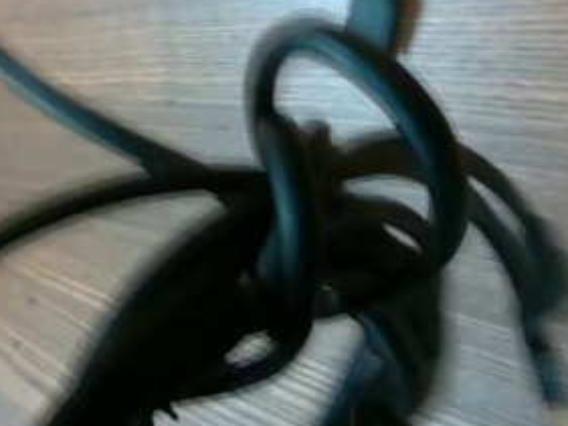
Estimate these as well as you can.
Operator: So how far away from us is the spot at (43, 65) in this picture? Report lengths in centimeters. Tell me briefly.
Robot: Its depth is about 44.9 cm.
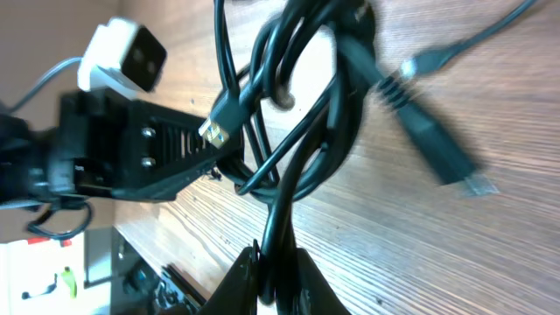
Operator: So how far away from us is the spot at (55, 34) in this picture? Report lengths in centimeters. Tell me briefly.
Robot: Its depth is about 72.9 cm.
